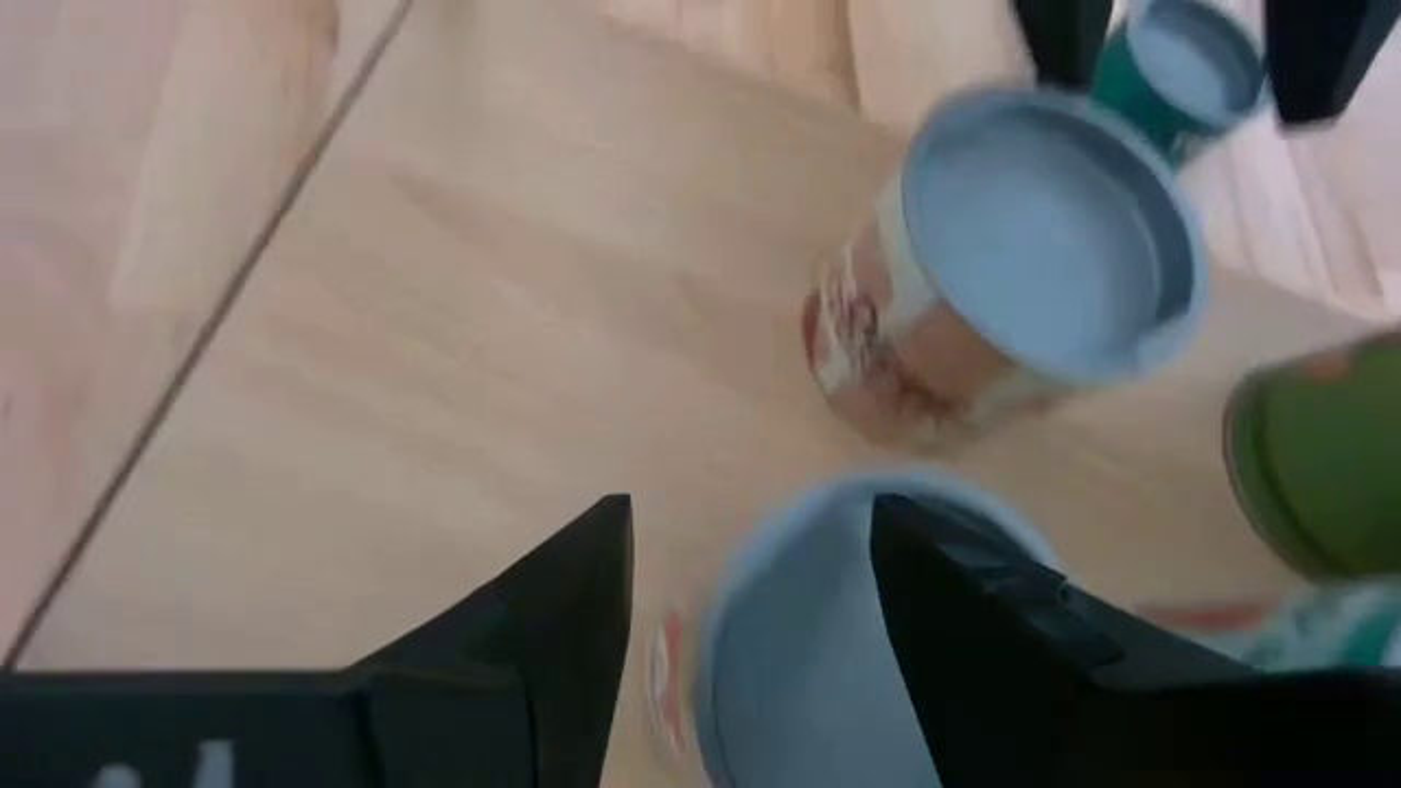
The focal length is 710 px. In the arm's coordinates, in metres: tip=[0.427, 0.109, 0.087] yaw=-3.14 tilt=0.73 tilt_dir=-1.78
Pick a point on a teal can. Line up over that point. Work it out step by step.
Teal can: at (1185, 64)
Spot straight below the gripper: (698, 560)
Gap right in the image ≈ 0.193 m
Gap up in the image ≈ 0.194 m
Image right, in the arm's axes = (cos(yaw), sin(yaw)) = (cos(-3.14), sin(-3.14)) = (-1.000, -0.002)
Image up, in the arm's axes = (-sin(yaw), cos(yaw)) = (0.002, -1.000)
Move = gap right × image right + gap up × image up = 0.193 × (-1.000, -0.002) + 0.194 × (0.002, -1.000) = (-0.193, -0.194) m
Target = tip + move = (0.427, 0.109) + (-0.193, -0.194) = (0.234, -0.085) m
Length of the move = √((-0.193)² + (-0.194)²) = 0.274 m
Lined up before moving (within 0.02 m)? 0.274 ≥ 0.02, so no
